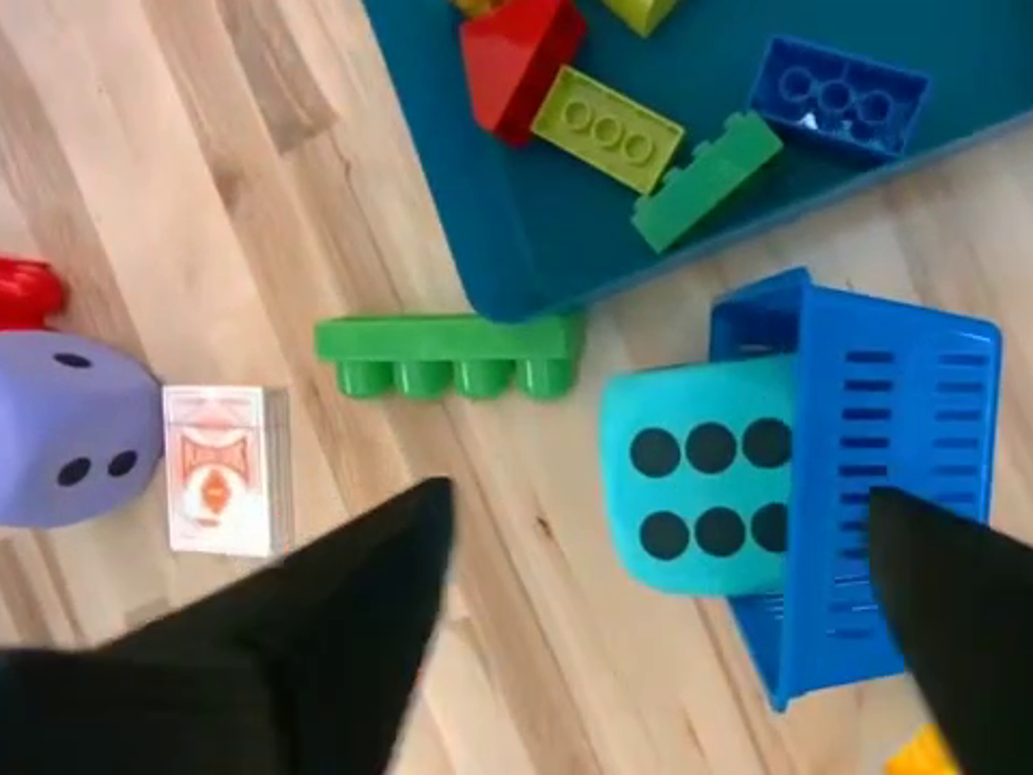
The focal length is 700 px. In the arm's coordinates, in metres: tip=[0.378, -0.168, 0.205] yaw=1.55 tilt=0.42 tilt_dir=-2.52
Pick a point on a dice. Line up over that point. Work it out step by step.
Dice: pixel (37, 405)
Spot straight below the gripper: (726, 436)
Offset right in the picture: about -0.327 m
Offset up in the picture: about 0.004 m
Picture right, in the arm's axes = (cos(yaw), sin(yaw)) = (cos(1.55), sin(1.55)) = (0.021, 1.000)
Picture up, in the arm's axes = (-sin(yaw), cos(yaw)) = (-1.000, 0.021)
Move = offset right * picture right + offset up * picture up = -0.327 * (0.021, 1.000) + 0.004 * (-1.000, 0.021) = (-0.011, -0.327) m
Target = tip + move = (0.378, -0.168) + (-0.011, -0.327) = (0.367, -0.495) m
Length of the move = sqrt((-0.011)^2 + (-0.327)^2) = 0.327 m
Already lined up (within 0.02 m)? 0.327 >= 0.02, so no
